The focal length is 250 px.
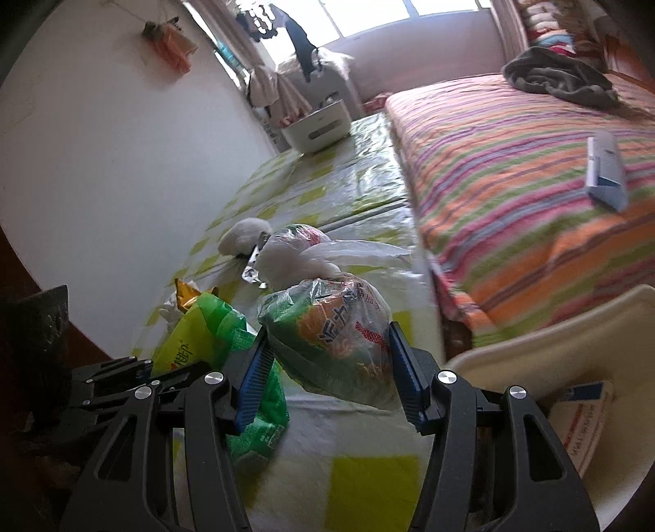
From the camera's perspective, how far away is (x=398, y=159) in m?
0.431

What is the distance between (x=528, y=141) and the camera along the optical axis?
25.5 cm

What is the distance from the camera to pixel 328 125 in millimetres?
656

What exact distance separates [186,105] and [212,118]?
7.07 inches

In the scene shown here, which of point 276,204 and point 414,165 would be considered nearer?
point 414,165

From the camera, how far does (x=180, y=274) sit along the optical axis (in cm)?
51.5

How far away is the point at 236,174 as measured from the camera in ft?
3.755

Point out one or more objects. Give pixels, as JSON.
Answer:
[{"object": "knotted clear plastic bag", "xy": [331, 332]}, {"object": "white bin", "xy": [544, 351]}]

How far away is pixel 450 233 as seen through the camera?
0.251 m

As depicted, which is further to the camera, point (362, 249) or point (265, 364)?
point (362, 249)

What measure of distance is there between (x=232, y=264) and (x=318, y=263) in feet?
1.055

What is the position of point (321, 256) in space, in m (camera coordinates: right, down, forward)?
(-0.004, -0.006, 0.130)

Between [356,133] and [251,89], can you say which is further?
[251,89]

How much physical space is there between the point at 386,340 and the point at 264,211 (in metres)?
0.478

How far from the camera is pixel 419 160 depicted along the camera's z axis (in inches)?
16.64

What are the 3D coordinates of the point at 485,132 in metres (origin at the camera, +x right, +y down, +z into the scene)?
(0.277, -0.240, 0.336)

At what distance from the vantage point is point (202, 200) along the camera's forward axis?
3.012ft

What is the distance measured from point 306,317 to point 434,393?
5.6 cm
